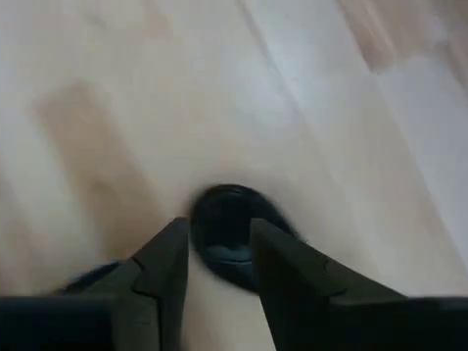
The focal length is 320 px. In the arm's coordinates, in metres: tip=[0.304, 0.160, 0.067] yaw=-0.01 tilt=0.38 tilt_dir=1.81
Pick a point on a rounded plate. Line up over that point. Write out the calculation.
Rounded plate: at (230, 231)
Spot straight below the gripper: (220, 209)
Error right in the picture ≈ 0.006 m
Error up in the picture ≈ -0.012 m
Picture right, in the arm's axes = (cos(yaw), sin(yaw)) = (cos(-0.01), sin(-0.01)) = (1.000, -0.010)
Picture up, in the arm's axes = (-sin(yaw), cos(yaw)) = (0.010, 1.000)
Move = error right × picture right + error up × picture up = 0.006 × (1.000, -0.010) + (-0.012) × (0.010, 1.000) = (0.006, -0.012) m
Goal = tip + move = (0.304, 0.160) + (0.006, -0.012) = (0.310, 0.148) m
Length of the move = √(0.006² + (-0.012)²) = 0.013 m
Lined up before moving (within 0.02 m)? 0.013 < 0.02, so yes
